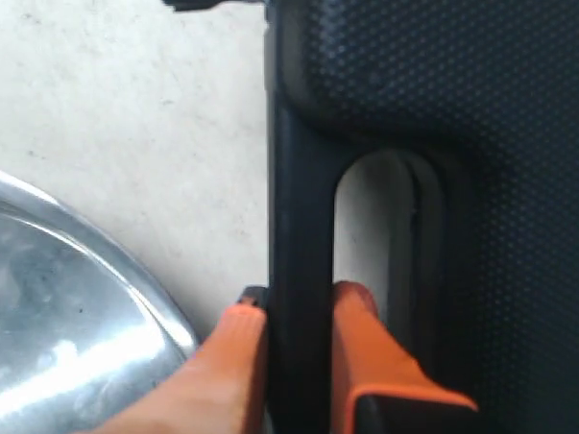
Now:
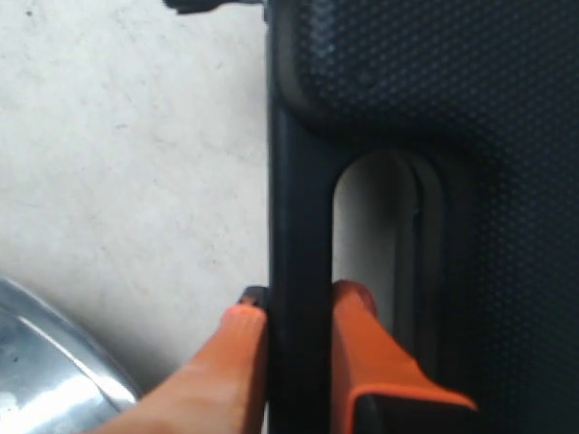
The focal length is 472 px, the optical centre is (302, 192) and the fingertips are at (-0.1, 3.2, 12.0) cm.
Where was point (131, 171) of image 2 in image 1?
[173, 144]
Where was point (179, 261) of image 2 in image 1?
[210, 230]
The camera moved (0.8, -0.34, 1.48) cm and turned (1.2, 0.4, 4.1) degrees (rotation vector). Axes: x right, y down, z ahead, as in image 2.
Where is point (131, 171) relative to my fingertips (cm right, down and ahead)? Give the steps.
In image 1: (173, 144)
Lens distortion: small
With the camera's turn undone = (173, 144) rotated by (-1.2, -0.4, -4.1) degrees = (167, 163)
Parallax in x = 167 - 131 = 36 px
Pixels from centre = 167 - 302 = -135 px
Depth = (focal length * move right - pixels from centre * move ahead) / parallax = (472 * 0.8 - (-135) * 1.48) / 36 = (377.6 - (-199.8)) / 36 = 577.4 / 36 = 16.0 cm
Right of the camera = (x - centre x) * depth / focal length = (131 - 302) * 16.0 / 472 = -5.8 cm
Down from the camera = (y - centre y) * depth / focal length = (171 - 192) * 16.0 / 472 = -0.7 cm
Offset = (right, down, depth) - fingertips = (-5.8, -0.7, 16.0) - (-0.1, 3.2, 12.0) = (-5.7, -3.9, 4.0) cm
Is that point where the fingertips would close? no
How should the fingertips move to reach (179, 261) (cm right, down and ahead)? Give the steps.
In image 1: (210, 230)
Lens distortion: small
With the camera's turn undone = (210, 230) rotated by (-1.2, -0.4, -4.1) degrees = (210, 247)
Parallax in x = 210 - 179 = 31 px
Pixels from centre = 210 - 302 = -92 px
Depth = (focal length * move right - pixels from centre * move ahead) / parallax = (472 * 0.8 - (-92) * 1.48) / 31 = (377.6 - (-136.16)) / 31 = 513.76 / 31 = 16.6 cm
Right of the camera = (x - centre x) * depth / focal length = (179 - 302) * 16.6 / 472 = -4.3 cm
Down from the camera = (y - centre y) * depth / focal length = (261 - 192) * 16.6 / 472 = 2.4 cm
Offset = (right, down, depth) - fingertips = (-4.3, 2.4, 16.6) - (-0.1, 3.2, 12.0) = (-4.2, -0.8, 4.6) cm
Is that point where the fingertips would close? no
